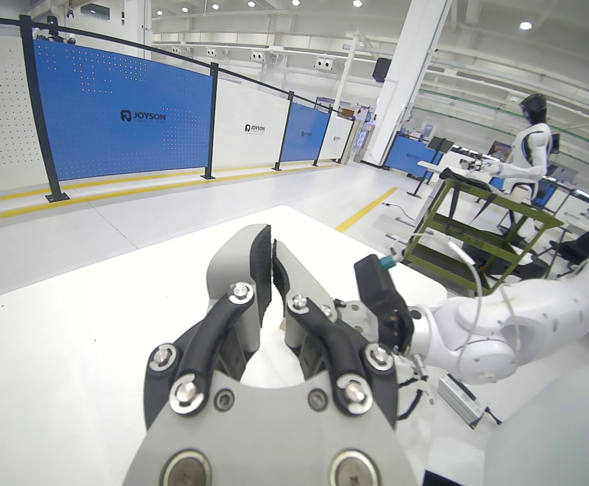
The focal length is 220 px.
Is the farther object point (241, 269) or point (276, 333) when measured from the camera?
point (276, 333)

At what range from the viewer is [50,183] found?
1498mm

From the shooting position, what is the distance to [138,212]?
5.440 feet

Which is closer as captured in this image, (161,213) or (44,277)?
(44,277)

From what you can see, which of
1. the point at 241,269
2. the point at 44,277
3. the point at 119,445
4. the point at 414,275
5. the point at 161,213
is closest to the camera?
the point at 241,269

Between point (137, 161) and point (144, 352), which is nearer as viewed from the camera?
point (144, 352)

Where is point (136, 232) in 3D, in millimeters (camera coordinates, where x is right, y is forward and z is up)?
(-967, 1470, 92)

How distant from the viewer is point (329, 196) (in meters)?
3.059

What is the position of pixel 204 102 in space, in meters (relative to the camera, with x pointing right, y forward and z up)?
(-0.753, 2.194, 1.463)

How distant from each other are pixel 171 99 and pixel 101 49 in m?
0.616

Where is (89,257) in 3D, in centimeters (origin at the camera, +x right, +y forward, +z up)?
(-106.6, 119.6, -6.9)

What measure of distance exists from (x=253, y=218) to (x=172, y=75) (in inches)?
78.51

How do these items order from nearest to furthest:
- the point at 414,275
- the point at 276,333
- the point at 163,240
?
the point at 276,333 → the point at 414,275 → the point at 163,240

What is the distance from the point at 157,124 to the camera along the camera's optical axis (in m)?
1.930

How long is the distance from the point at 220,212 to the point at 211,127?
1114 millimetres

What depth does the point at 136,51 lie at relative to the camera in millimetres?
1621

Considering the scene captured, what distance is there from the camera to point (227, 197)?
2.248 m

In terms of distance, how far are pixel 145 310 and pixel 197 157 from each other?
2.443 metres

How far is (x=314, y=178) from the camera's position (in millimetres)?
3642

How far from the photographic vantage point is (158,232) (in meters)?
1.528

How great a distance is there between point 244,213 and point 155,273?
1671mm

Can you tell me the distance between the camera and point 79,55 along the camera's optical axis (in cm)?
130.3
